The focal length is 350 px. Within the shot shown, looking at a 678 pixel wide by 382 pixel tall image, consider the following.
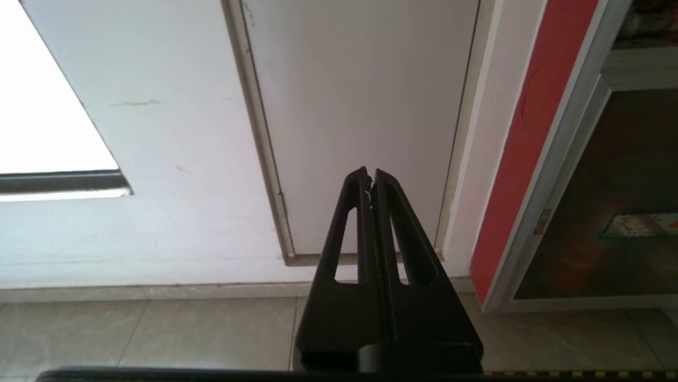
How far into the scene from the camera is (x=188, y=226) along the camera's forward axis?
115.0 cm

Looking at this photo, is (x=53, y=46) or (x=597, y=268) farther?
(x=597, y=268)

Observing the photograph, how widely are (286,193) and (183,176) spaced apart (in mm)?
306

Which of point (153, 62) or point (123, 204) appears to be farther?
point (123, 204)

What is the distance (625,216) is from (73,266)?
1.819 metres

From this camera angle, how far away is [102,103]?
2.835 feet

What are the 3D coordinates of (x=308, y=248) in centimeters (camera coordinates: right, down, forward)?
(-11.7, 19.1, 125.2)

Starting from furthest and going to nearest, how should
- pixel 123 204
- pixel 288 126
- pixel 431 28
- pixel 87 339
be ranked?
pixel 87 339 → pixel 123 204 → pixel 288 126 → pixel 431 28

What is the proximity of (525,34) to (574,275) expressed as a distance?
0.686 meters

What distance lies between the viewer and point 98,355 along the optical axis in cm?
122.7

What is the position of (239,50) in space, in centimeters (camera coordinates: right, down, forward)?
(-23.4, -34.0, 79.7)

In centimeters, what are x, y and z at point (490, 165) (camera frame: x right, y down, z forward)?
(41.1, -8.3, 94.0)

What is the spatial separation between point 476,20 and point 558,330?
3.455 feet

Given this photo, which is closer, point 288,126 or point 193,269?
point 288,126

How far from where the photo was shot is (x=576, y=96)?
2.054 ft

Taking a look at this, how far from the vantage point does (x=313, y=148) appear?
0.967 meters

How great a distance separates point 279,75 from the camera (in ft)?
2.736

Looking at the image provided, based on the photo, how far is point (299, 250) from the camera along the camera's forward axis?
126.2cm

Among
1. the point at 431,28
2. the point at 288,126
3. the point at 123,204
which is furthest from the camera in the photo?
the point at 123,204

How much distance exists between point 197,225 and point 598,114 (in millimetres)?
1118

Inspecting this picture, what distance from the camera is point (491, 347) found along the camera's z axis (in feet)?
3.781

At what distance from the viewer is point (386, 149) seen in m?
0.963

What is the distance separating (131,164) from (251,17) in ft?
1.849
